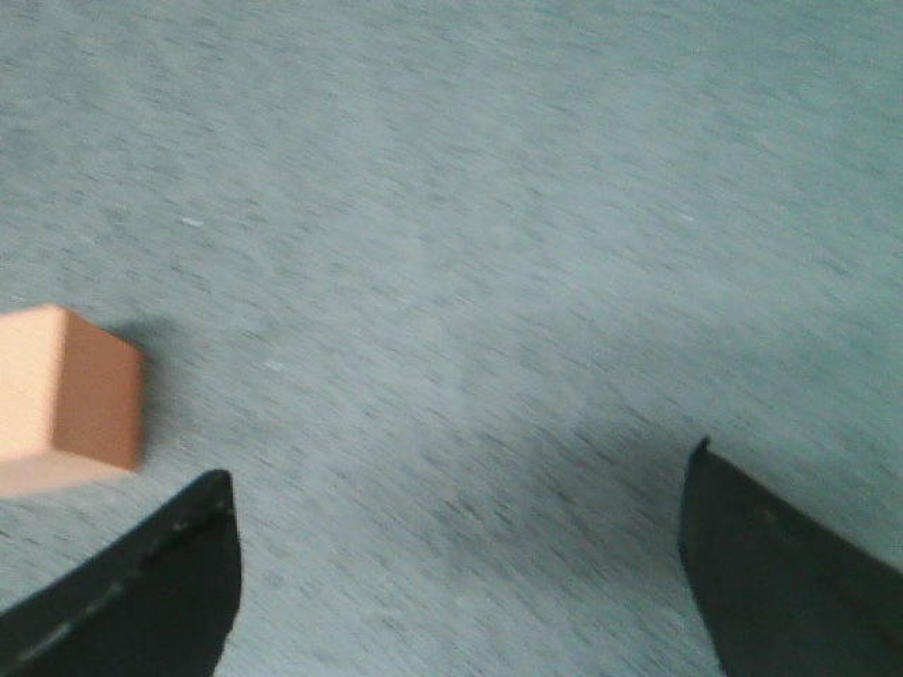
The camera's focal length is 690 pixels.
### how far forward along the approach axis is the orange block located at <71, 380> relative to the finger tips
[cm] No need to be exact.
15 centimeters

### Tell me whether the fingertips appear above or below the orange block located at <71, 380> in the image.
below

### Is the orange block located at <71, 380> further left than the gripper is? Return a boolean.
true

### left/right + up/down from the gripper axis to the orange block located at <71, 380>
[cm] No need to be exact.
left by 15 centimeters, down by 5 centimeters

